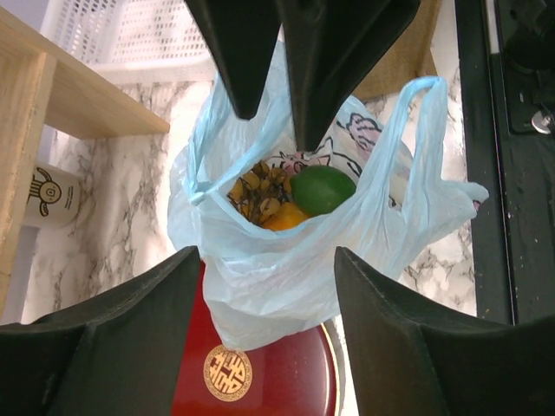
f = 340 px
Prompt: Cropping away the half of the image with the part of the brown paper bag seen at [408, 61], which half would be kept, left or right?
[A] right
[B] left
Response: B

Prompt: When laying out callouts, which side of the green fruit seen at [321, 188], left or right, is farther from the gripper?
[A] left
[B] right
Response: B

